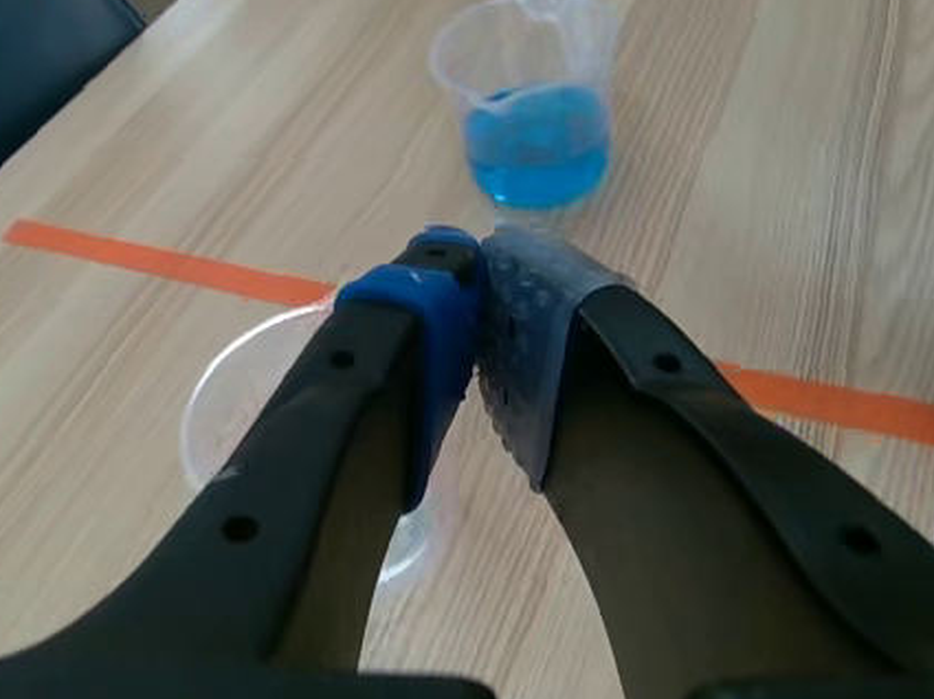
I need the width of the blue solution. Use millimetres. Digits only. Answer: 72
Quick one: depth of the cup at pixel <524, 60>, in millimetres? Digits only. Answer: 480
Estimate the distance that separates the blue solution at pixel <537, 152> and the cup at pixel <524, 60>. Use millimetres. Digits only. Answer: 81
